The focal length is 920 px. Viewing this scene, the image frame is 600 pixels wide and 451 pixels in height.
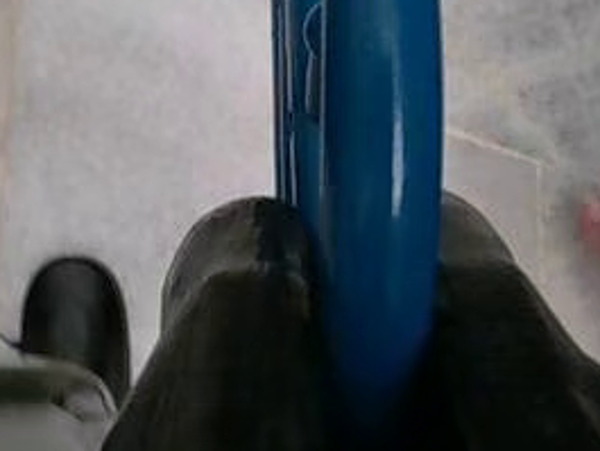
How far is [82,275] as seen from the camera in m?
0.59

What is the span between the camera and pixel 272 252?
0.243 feet

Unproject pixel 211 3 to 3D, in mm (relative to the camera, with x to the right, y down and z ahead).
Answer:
(-59, -149, 597)

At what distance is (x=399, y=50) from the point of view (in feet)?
0.21

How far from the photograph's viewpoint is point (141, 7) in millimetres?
592

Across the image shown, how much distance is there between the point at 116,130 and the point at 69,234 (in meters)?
0.08

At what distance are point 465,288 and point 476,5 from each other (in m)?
0.58

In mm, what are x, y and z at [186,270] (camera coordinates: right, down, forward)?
(-10, 4, 78)

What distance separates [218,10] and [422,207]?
0.55m

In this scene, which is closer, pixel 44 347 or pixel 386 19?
pixel 386 19

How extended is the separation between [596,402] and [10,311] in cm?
57.8

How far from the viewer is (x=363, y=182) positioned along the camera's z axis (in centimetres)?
6.6

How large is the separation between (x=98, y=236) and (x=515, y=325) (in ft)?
1.82

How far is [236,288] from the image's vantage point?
0.07 meters

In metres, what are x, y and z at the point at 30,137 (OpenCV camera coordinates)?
(-0.181, -0.059, 0.591)

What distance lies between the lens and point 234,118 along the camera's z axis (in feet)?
1.99

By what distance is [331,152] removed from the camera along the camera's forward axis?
0.220ft

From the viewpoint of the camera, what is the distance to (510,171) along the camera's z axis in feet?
2.11

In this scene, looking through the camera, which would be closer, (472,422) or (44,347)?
(472,422)

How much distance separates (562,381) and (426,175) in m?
0.02
